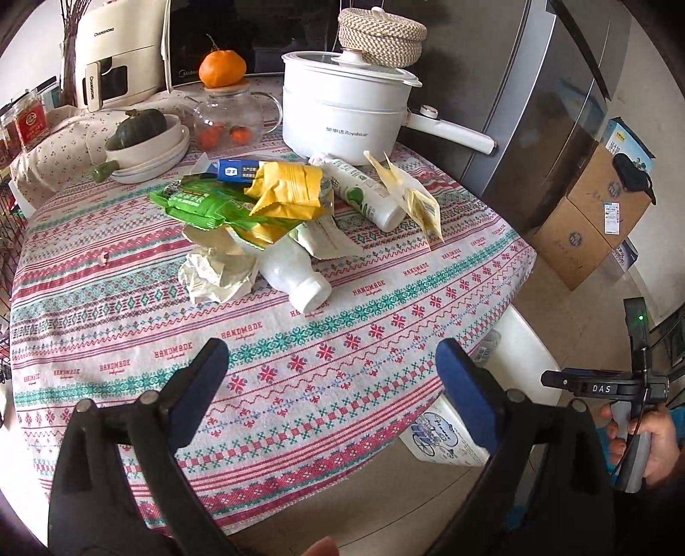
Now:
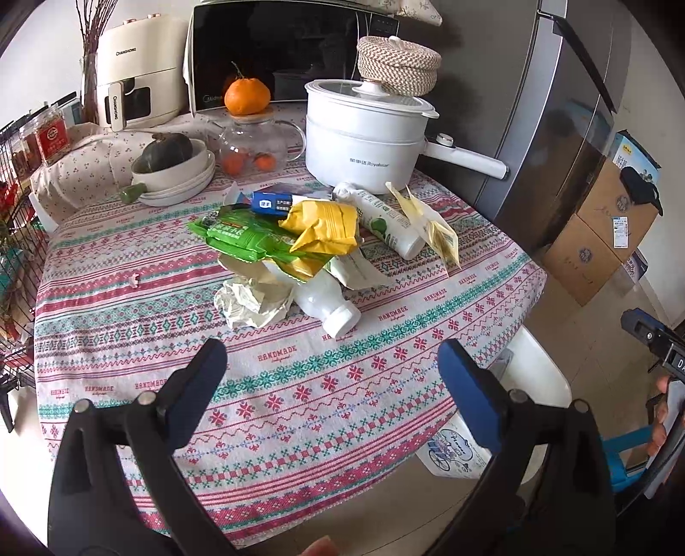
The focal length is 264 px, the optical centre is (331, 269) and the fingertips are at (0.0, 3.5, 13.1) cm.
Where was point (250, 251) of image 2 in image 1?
[208, 218]
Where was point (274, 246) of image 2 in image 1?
[235, 212]
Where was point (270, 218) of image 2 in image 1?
[236, 186]
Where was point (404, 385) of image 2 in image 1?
[380, 367]
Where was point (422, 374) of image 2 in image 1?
[400, 354]
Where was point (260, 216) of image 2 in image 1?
[227, 184]
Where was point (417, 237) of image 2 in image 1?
[396, 207]
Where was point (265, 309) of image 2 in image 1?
[227, 282]
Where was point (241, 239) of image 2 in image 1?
[201, 206]
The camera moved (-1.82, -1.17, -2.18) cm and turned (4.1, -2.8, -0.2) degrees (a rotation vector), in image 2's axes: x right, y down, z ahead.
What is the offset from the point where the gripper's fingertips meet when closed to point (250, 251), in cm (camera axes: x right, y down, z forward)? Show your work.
Same point in image 1: (208, 218)
Lens distortion: too large to triangulate
Depth ≈ 22.4 cm
Right of the camera ≈ -7.1 cm
Down from the camera ≈ -1.6 cm
Offset = (right, down, depth) − fingertips = (-7.1, -1.6, 22.4) − (0.0, 3.5, 13.1) = (-7.1, -5.1, 9.3) cm
Between the fingers? no
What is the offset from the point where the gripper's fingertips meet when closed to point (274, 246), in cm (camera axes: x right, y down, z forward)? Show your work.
Same point in image 1: (235, 212)
Lens distortion: too large to triangulate
Depth ≈ 23.1 cm
Right of the camera = (x − centre x) × depth ÷ focal length = (274 − 331) × 23.1 ÷ 264 = -5.0 cm
Down from the camera = (y − centre y) × depth ÷ focal length = (246 − 269) × 23.1 ÷ 264 = -2.0 cm
Offset = (right, down, depth) − fingertips = (-5.0, -2.0, 23.1) − (0.0, 3.5, 13.1) = (-5.0, -5.5, 10.0) cm
Between the fingers? no
